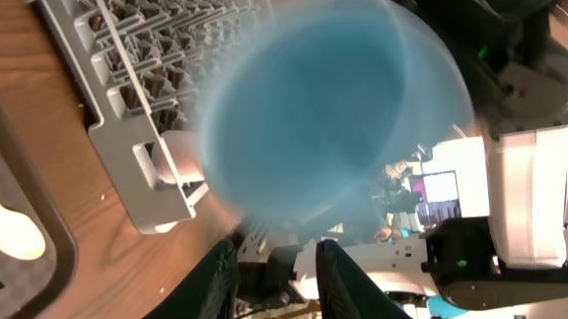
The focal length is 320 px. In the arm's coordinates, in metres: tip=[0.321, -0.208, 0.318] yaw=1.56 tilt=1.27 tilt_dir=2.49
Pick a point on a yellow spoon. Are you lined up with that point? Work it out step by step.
Yellow spoon: at (16, 233)
Where the gripper would land if lowered vertically: left of the image
Error right in the image ≈ 0.079 m
Error up in the image ≈ 0.032 m
Image right, in the arm's axes = (cos(yaw), sin(yaw)) = (cos(1.56), sin(1.56)) = (0.011, 1.000)
Image up, in the arm's axes = (-sin(yaw), cos(yaw)) = (-1.000, 0.011)
Move = error right × image right + error up × image up = 0.079 × (0.011, 1.000) + 0.032 × (-1.000, 0.011) = (-0.031, 0.079) m
Goal = tip + move = (0.321, -0.208) + (-0.031, 0.079) = (0.290, -0.129) m
Length of the move = √((-0.031)² + 0.079²) = 0.085 m
Lined up (within 0.02 m)? 0.085 ≥ 0.02, so no
